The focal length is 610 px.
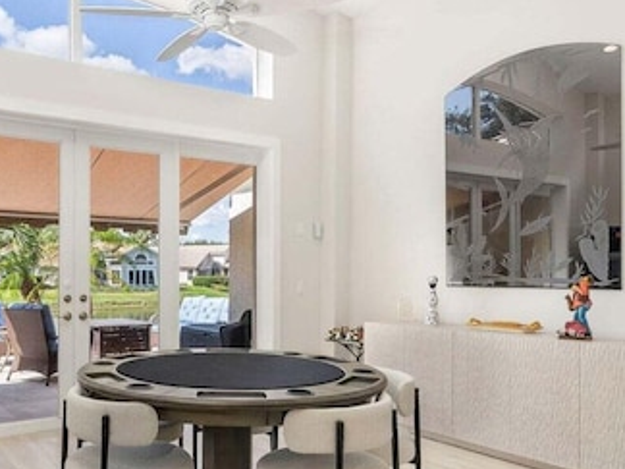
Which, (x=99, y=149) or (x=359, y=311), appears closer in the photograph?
(x=99, y=149)

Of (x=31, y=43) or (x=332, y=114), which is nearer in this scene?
(x=31, y=43)

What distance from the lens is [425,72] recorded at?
5621mm

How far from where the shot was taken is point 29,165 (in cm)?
449

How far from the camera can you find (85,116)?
4582mm

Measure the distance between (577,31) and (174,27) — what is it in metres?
3.03

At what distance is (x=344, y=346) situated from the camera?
18.2 feet

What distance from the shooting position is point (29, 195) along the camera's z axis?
4457mm

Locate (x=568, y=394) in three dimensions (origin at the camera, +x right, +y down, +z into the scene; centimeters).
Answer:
(152, 100, 405)

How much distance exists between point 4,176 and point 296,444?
11.1 feet

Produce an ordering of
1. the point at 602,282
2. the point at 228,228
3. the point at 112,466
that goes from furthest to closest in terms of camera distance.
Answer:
the point at 228,228
the point at 602,282
the point at 112,466

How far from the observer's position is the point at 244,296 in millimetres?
5751

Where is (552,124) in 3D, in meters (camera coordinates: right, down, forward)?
(1.61, -0.75, 4.70)

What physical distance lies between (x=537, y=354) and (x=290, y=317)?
233 cm

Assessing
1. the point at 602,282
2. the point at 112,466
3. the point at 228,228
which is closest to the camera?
the point at 112,466

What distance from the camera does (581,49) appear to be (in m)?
4.60

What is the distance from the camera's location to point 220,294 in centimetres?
559

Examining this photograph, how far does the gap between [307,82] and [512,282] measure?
269cm

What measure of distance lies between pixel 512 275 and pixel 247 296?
2.26m

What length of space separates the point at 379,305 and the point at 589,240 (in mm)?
1928

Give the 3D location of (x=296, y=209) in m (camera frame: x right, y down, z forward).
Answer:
(-0.19, -0.23, 5.98)

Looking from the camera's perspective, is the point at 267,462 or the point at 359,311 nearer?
the point at 267,462

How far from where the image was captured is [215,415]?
222 cm
